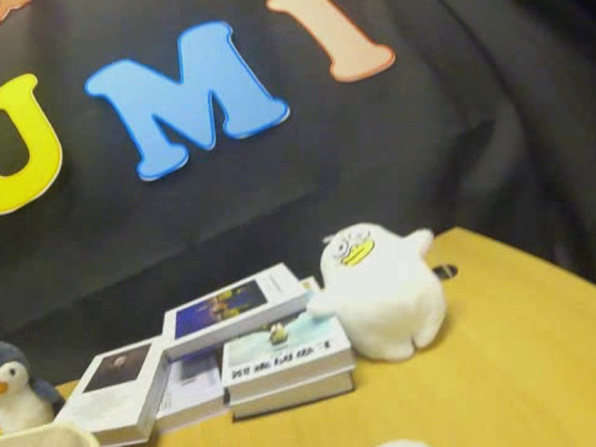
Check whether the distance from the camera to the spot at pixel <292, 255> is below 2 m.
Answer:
yes
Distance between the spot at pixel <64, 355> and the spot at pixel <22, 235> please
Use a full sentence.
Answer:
The spot at pixel <64, 355> and the spot at pixel <22, 235> sit about 0.367 m from each other.
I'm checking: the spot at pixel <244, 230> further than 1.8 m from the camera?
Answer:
no
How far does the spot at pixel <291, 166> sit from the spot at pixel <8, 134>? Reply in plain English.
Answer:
Straight-line distance, the spot at pixel <8, 134> to the spot at pixel <291, 166>: 0.652 m.
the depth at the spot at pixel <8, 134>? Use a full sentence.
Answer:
The z-distance from the camera to the spot at pixel <8, 134> is 0.752 m.
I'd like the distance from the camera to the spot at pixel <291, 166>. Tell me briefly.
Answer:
The spot at pixel <291, 166> sits 0.884 m from the camera.
